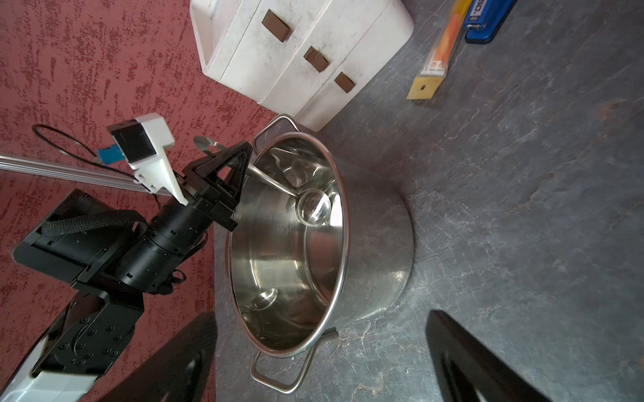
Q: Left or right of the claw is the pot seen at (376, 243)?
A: Right
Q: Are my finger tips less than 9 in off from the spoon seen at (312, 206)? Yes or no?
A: No
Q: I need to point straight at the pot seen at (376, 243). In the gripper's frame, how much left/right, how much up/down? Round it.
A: 0.06 m to the right / 0.06 m down
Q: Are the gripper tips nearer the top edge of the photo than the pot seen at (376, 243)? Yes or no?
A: No
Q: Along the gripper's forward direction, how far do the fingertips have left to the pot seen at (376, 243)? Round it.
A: 0.14 m
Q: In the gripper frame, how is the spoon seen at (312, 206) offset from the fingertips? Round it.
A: 0.02 m to the left / 0.13 m down / 0.33 m forward
